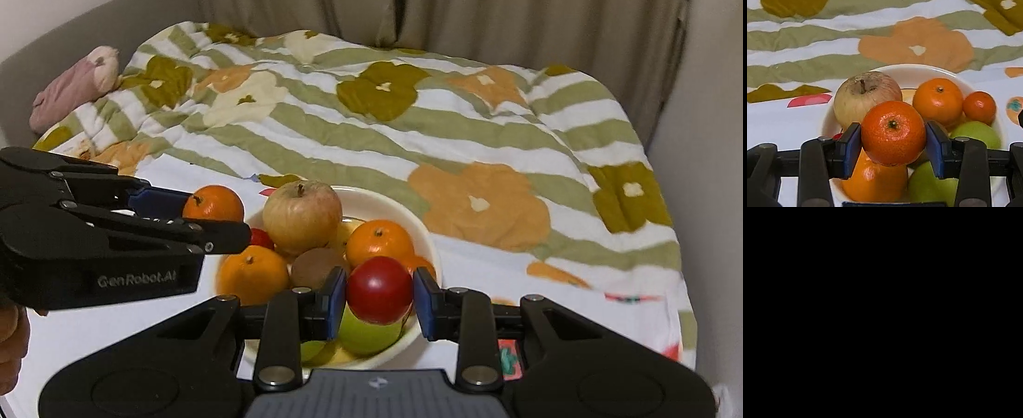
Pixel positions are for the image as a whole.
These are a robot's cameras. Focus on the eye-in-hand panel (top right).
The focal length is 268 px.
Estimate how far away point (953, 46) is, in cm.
67.0
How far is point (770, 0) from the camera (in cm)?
82.2
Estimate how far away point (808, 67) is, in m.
0.633
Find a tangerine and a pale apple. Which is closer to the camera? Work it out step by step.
Tangerine: at (892, 133), depth: about 13.6 cm
Pale apple: at (862, 99), depth: about 25.5 cm
Depths: 13.6 < 25.5
Closer: tangerine
